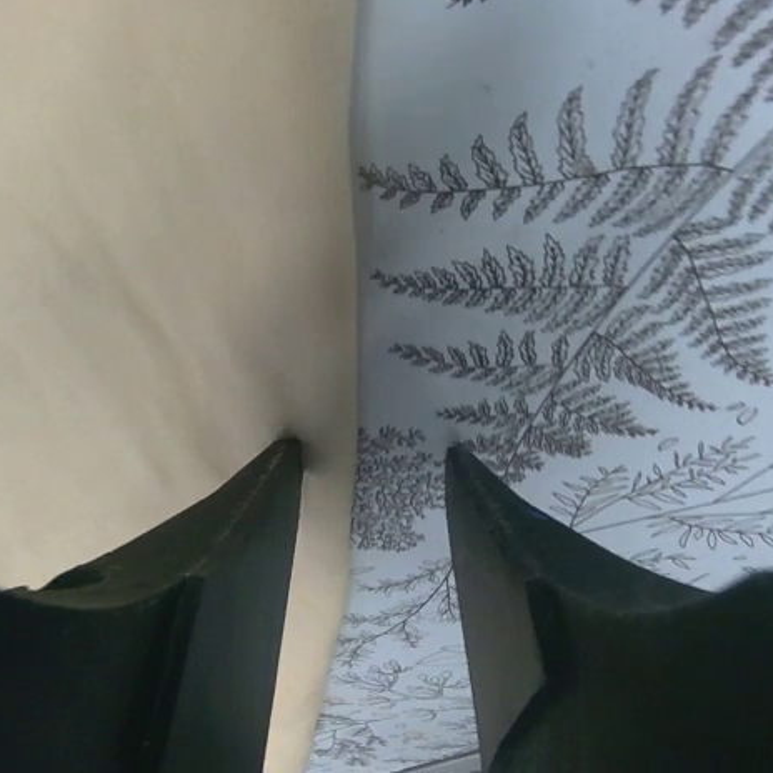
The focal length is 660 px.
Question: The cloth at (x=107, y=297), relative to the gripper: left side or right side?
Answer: Left

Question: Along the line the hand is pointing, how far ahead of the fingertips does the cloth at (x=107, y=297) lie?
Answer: 0.7 cm

